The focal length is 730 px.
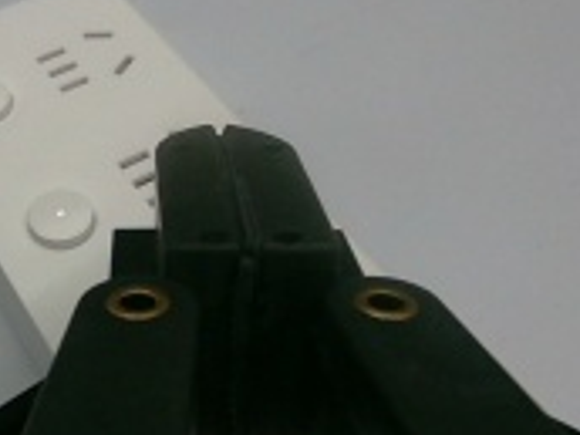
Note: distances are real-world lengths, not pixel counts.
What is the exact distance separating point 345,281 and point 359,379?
0.050ft

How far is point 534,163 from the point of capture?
0.229 metres

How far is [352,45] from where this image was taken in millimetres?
252

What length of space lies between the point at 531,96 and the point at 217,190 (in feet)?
0.587

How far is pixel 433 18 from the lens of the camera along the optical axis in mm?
266

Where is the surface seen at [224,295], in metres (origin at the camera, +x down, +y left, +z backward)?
(0.009, 0.008, -0.083)

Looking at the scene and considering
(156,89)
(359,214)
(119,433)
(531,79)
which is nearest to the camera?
(119,433)

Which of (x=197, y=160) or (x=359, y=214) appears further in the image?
(x=359, y=214)

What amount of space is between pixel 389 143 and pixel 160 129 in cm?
8.0

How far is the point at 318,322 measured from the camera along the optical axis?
0.082 meters

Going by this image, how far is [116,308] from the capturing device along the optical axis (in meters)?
0.074

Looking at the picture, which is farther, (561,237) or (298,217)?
(561,237)

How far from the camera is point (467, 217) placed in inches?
8.40

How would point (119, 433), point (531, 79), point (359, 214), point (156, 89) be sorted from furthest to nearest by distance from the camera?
point (531, 79) → point (359, 214) → point (156, 89) → point (119, 433)

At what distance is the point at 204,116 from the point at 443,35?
11.5 cm

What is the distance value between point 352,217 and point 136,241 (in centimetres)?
12.0

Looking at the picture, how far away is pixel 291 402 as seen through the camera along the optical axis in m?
0.086

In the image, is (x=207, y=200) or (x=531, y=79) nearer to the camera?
(x=207, y=200)

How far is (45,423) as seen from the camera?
0.189 feet

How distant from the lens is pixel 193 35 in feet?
0.808

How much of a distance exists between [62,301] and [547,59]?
7.38 inches

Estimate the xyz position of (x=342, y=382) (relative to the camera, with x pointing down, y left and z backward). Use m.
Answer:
(0.017, -0.005, -0.076)

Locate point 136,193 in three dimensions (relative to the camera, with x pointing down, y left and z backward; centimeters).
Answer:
(-0.5, 3.5, -16.2)
